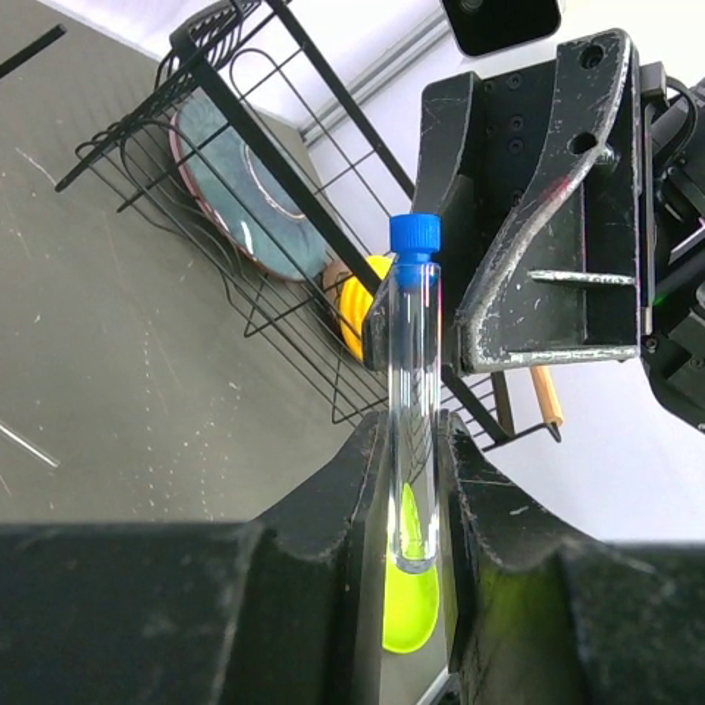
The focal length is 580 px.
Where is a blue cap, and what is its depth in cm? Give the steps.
Position in the image: (417, 231)
Edge pixels: (391, 234), (439, 234)
Size in pixels = 439 − 391 = 48 px
Real size ≈ 1.2 cm
Distance from the camera = focal length × real size ÷ size in pixels = 580 × 1.2 ÷ 48 = 14.5 cm
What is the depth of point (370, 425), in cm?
13.4
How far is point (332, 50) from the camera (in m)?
0.784
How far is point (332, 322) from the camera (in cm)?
66.7
